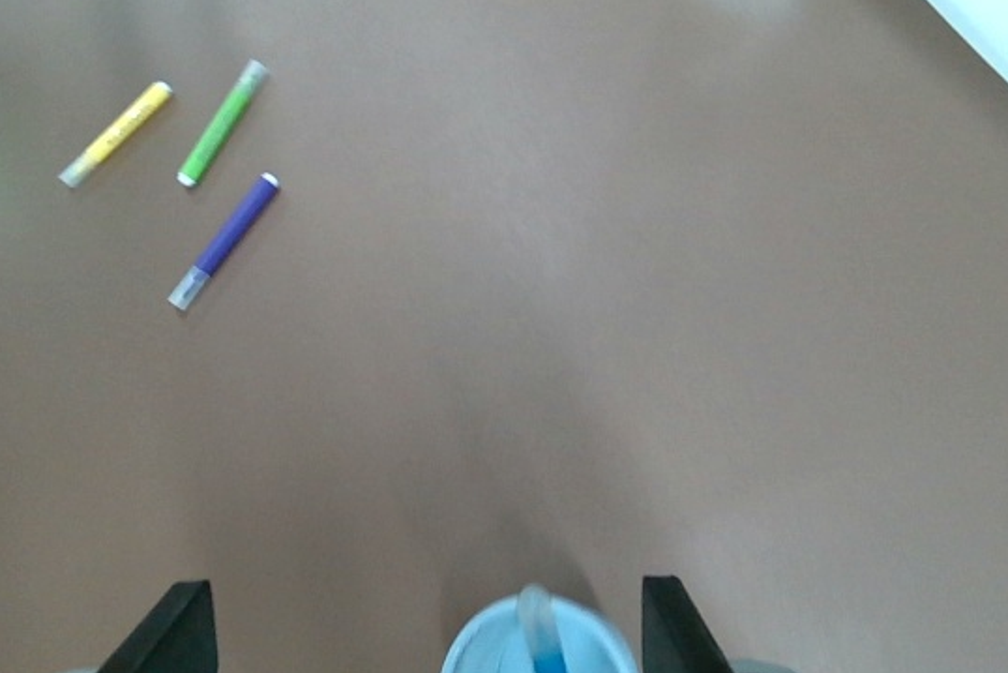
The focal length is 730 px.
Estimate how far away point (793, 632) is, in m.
0.381
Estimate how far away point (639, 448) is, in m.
0.440
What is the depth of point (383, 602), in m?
0.449
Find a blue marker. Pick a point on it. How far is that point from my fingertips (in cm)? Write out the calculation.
Where the fingertips would meet: at (428, 589), depth: about 16.4 cm
Blue marker: at (266, 190), depth: about 59.5 cm
Forward = object depth - fingertip depth = 59.5 - 16.4 = 43.1 cm
Right of the fingertips: about -16.1 cm
Down from the fingertips: about -17.1 cm
Total distance = sqrt(forward^2 + right^2 + down^2) = sqrt(43.1^2 + (-16.1)^2 + (-17.1)^2) = 49.1 cm
